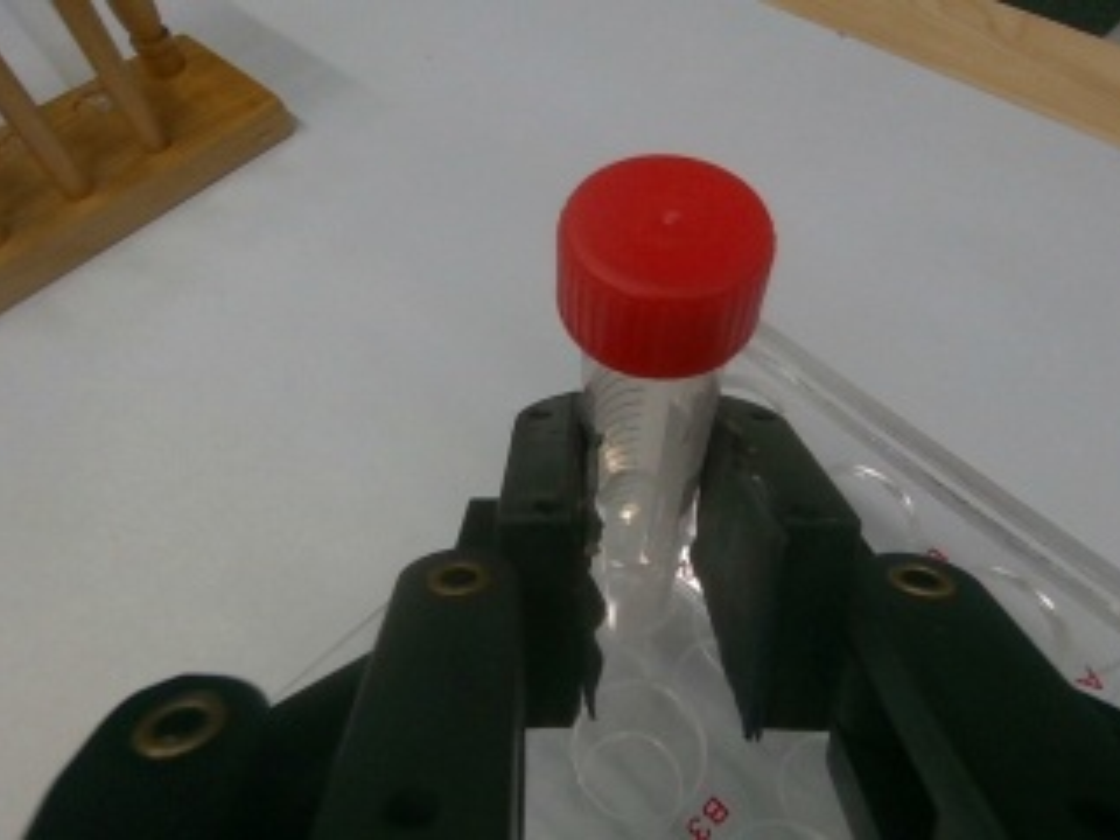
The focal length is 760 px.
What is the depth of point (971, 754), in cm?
5.0
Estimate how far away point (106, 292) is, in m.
0.243
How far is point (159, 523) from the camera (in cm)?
19.8
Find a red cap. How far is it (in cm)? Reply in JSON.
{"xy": [666, 222], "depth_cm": 5.8}
